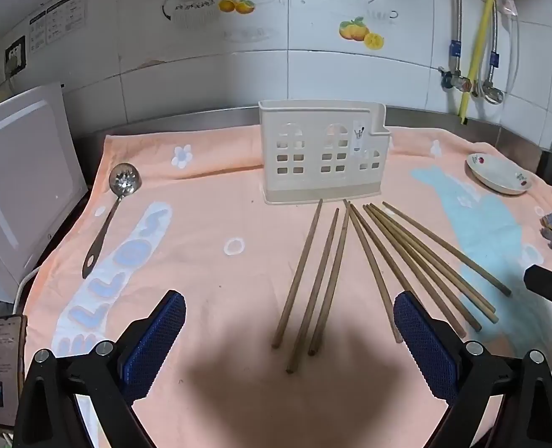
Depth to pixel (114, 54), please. That's 34.7 centimetres.
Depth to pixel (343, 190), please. That's 38.3 centimetres.
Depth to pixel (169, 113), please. That's 44.5 centimetres.
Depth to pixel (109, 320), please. That's 21.9 centimetres.
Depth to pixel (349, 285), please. That's 25.7 centimetres.
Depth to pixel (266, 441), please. That's 13.7 centimetres.
